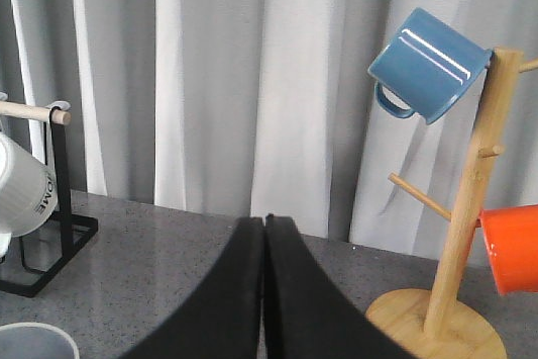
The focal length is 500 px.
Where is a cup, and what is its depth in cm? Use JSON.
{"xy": [428, 64], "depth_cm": 37.2}
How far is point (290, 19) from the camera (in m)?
0.55
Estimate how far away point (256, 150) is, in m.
0.63
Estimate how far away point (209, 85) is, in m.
0.62
